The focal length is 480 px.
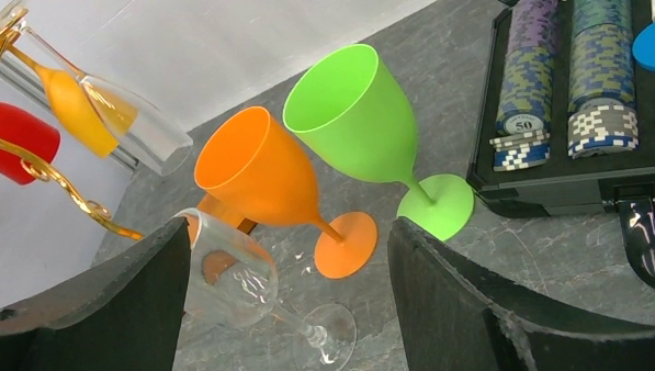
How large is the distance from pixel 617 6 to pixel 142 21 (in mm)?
668

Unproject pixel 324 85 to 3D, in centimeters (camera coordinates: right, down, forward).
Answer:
(-0.3, -8.0, 37.4)

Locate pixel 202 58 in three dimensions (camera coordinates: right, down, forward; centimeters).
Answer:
(-21.8, -22.0, 80.4)

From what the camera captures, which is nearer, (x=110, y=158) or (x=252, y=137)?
(x=252, y=137)

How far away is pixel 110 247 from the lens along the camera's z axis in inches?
32.21

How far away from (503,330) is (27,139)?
0.583 metres

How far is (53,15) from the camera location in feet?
2.512

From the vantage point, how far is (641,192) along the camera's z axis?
29.4 cm

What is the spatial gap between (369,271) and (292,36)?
17.62 inches

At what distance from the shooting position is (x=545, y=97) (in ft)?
1.178

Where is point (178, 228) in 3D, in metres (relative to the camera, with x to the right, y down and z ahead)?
(-0.042, 0.012, 0.130)

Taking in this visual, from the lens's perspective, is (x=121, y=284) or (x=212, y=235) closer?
(x=121, y=284)

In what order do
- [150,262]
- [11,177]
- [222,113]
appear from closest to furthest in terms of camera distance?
[150,262] < [11,177] < [222,113]

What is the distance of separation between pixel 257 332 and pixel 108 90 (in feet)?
1.009

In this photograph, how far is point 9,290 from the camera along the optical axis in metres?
0.769

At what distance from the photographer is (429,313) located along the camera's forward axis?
0.107 m

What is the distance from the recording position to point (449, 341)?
9.4 centimetres

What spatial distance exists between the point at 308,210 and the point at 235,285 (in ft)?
0.355

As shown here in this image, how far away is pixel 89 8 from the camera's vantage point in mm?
747

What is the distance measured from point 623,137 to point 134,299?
0.307 metres

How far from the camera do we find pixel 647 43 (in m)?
0.334

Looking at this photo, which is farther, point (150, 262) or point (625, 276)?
point (625, 276)

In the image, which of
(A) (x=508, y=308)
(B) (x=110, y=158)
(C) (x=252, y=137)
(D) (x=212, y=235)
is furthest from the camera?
(B) (x=110, y=158)
